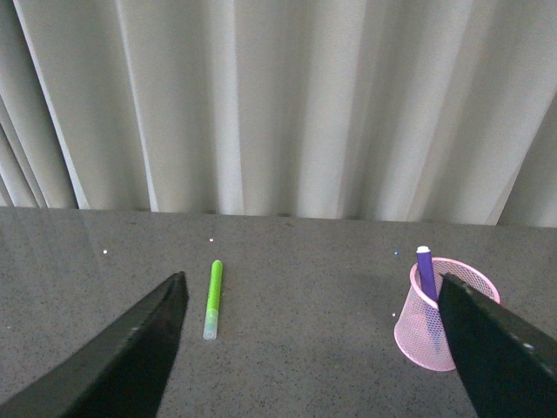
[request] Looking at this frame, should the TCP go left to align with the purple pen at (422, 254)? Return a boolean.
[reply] False
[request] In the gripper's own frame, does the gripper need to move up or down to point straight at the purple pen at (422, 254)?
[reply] Down
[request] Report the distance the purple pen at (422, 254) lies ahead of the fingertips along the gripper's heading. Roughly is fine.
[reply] 9 in
